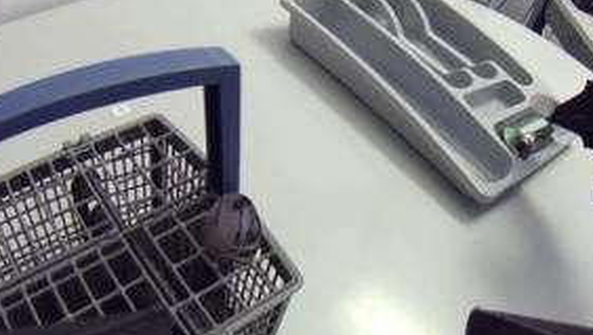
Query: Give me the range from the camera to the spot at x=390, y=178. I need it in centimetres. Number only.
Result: 47.4
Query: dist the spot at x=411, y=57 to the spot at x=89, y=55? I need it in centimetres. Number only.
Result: 38.7
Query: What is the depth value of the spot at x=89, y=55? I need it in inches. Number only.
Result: 20.6
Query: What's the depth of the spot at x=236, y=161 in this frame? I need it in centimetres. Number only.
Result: 24.4
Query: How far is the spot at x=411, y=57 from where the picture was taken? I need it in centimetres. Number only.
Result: 55.7
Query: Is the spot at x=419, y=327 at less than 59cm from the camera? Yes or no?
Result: Yes.
